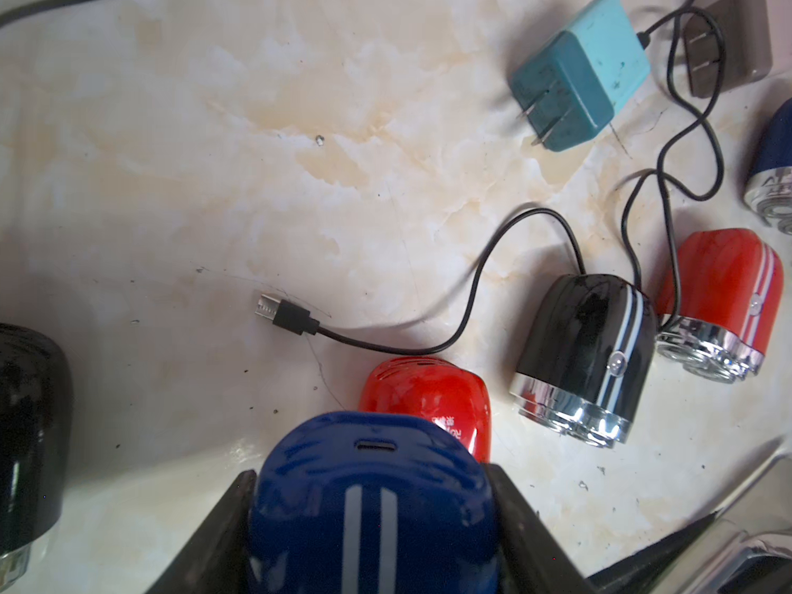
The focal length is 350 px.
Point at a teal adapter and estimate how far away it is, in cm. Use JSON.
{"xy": [574, 85], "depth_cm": 14.4}
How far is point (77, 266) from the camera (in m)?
0.121
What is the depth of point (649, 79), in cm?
18.7
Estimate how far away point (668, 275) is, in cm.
19.4
